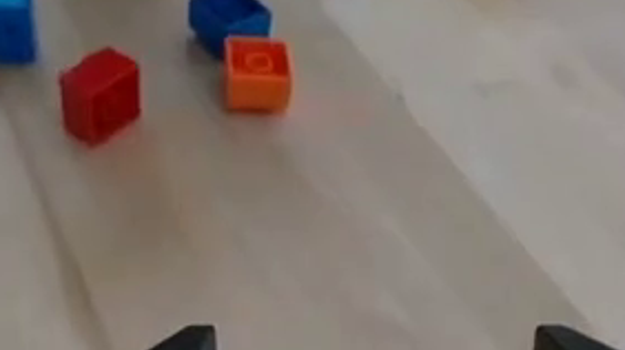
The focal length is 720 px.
Q1. Judging by the image, how wide do you think the red block at x=98, y=83 is? Use a full sentence.
A1. In reality, the red block at x=98, y=83 is 3.4cm wide.

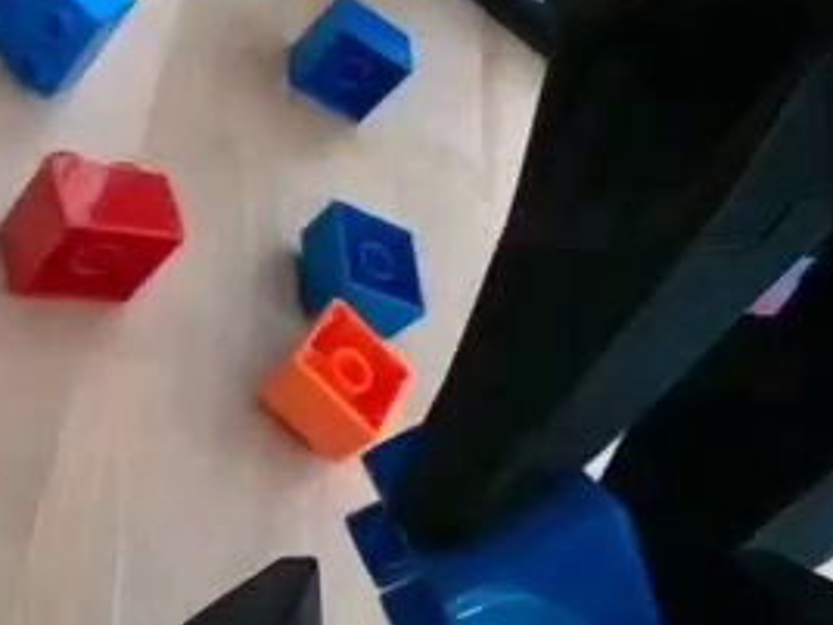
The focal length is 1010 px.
Q2. Judging by the image, how wide do you think the small blue cube at x=355, y=51 is? Use a full sentence.
A2. In reality, the small blue cube at x=355, y=51 is 3.5cm wide.

